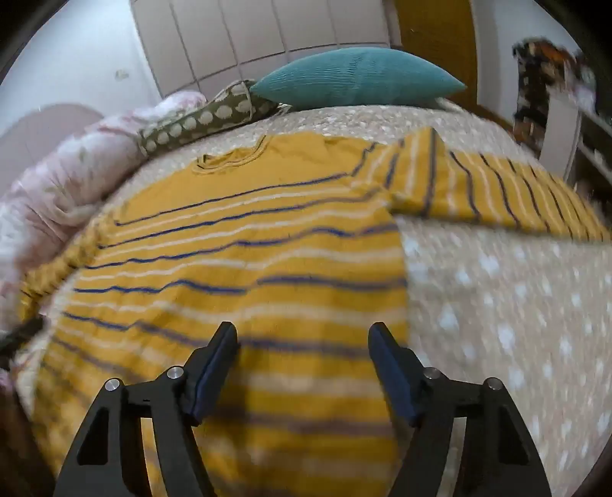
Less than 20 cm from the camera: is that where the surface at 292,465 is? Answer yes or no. yes
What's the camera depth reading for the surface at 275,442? about 8.8 cm
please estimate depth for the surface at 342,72 about 38.8 cm
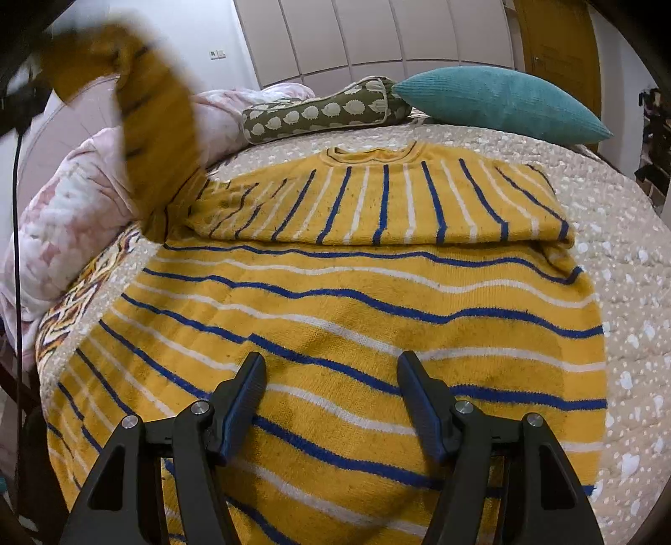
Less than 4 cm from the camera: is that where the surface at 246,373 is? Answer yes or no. no
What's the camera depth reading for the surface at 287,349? about 12.9 cm
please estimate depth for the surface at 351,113 about 44.3 cm
